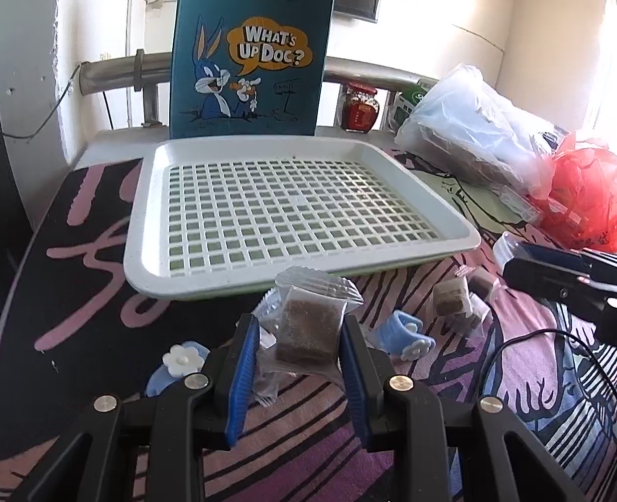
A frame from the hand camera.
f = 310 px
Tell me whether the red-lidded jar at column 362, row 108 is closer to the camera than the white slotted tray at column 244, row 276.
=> No.
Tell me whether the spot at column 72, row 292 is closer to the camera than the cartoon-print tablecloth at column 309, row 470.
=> No.
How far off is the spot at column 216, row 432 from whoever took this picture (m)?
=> Roughly 0.06 m.
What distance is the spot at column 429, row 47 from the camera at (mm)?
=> 1633 mm, roughly.
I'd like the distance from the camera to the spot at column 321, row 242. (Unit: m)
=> I'd estimate 0.27 m.
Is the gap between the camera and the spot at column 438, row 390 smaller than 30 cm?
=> Yes.
